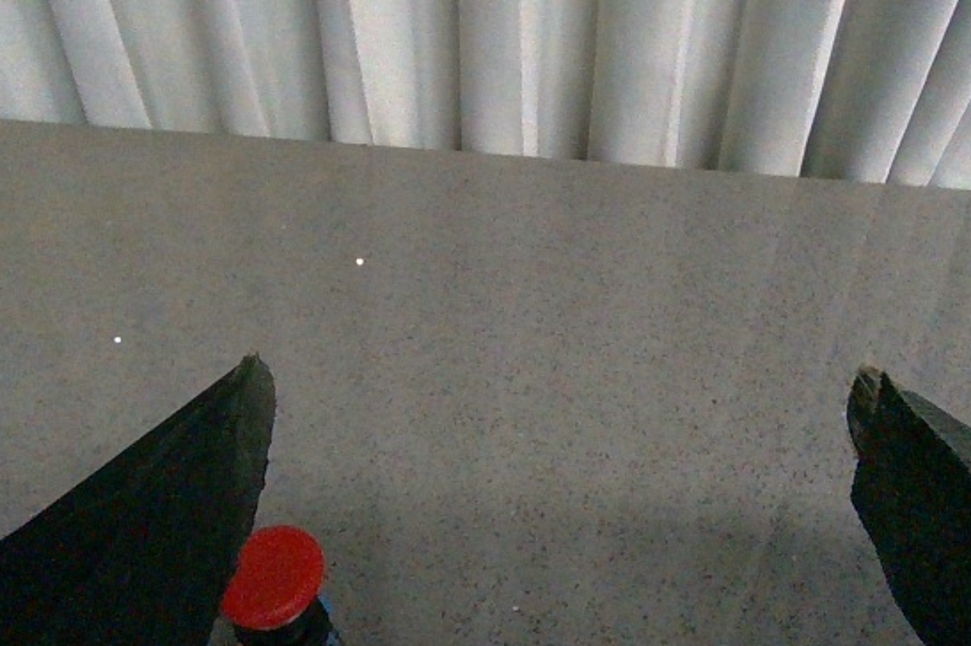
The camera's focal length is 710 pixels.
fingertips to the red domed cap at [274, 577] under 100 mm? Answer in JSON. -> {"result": false}
